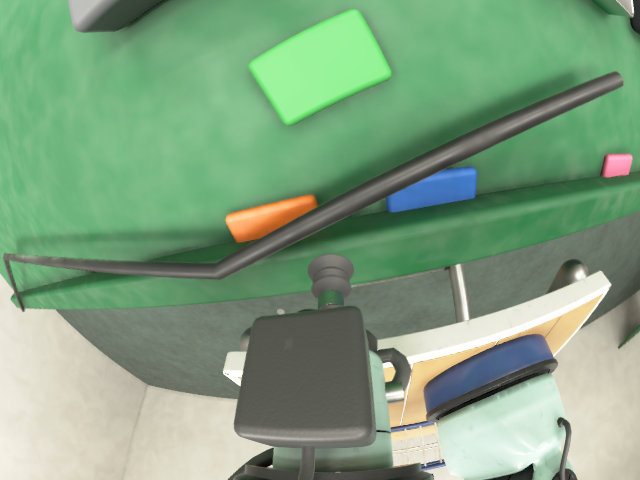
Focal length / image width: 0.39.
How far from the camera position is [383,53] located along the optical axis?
14.4 cm

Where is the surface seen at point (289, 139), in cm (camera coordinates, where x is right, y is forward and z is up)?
(-2.4, 18.9, 8.0)

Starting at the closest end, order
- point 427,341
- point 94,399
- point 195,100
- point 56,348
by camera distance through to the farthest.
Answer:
1. point 195,100
2. point 427,341
3. point 56,348
4. point 94,399

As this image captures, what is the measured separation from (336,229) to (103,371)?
17.573 ft

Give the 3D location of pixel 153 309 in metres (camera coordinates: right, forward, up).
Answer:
(-1.506, 1.869, -0.629)

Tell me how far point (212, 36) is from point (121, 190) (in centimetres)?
18.7

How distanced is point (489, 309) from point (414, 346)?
2.185 metres

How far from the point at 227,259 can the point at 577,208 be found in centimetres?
36.2

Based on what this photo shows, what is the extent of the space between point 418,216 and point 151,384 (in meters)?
5.838

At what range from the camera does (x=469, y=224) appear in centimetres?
18.9

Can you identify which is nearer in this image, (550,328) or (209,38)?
(209,38)

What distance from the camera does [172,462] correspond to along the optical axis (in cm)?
251.4

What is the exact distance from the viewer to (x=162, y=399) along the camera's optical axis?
11.672 feet

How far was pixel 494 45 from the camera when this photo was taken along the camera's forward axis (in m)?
0.125

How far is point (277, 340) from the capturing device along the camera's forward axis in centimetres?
6.1

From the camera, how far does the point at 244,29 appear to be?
132 millimetres

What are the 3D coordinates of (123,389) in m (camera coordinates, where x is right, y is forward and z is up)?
(-3.804, 3.188, -2.894)

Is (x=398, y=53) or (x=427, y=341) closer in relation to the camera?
(x=398, y=53)

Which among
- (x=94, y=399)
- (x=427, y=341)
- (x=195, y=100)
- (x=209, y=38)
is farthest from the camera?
(x=94, y=399)

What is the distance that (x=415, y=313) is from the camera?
5.818ft

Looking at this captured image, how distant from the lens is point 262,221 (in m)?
0.224

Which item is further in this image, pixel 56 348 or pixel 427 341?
pixel 56 348

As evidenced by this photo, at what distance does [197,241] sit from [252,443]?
408.4 cm
